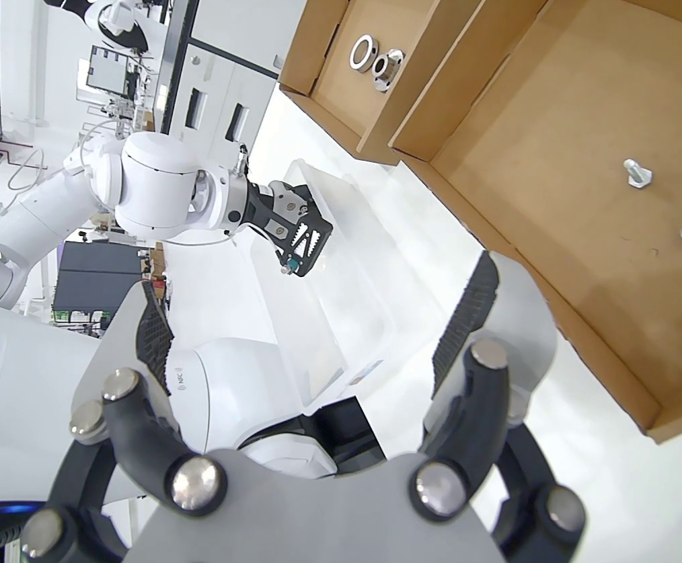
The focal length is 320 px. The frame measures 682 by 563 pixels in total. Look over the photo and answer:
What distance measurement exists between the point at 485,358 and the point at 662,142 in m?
0.274

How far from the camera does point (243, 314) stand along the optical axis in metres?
2.332

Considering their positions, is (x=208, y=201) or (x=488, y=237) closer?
(x=488, y=237)

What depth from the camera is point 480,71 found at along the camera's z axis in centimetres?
31.2

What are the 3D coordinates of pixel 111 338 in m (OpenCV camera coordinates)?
(-0.067, 0.017, 0.090)

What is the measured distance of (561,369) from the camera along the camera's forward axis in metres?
0.275

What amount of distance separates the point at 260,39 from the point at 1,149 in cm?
689.3

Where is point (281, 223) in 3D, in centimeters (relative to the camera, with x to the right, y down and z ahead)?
(-7.1, -6.4, 35.8)

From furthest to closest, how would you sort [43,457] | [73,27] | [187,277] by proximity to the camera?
1. [73,27]
2. [187,277]
3. [43,457]

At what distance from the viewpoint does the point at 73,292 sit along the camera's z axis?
11.386 feet

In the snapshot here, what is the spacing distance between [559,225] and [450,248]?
11.1 centimetres

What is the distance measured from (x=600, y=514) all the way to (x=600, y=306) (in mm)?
161

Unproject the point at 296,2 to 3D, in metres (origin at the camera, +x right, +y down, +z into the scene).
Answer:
(-0.125, -0.771, 0.820)

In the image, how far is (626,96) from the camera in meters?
0.238

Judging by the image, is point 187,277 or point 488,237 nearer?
point 488,237

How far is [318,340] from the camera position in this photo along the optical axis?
47.7 cm

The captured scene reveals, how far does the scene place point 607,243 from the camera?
249 mm

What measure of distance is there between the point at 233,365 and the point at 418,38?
511mm

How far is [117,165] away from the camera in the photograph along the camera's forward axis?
0.302 metres

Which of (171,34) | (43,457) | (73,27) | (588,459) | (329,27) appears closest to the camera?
(588,459)

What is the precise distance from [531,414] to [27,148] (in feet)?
24.536

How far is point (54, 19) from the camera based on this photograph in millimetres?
3965
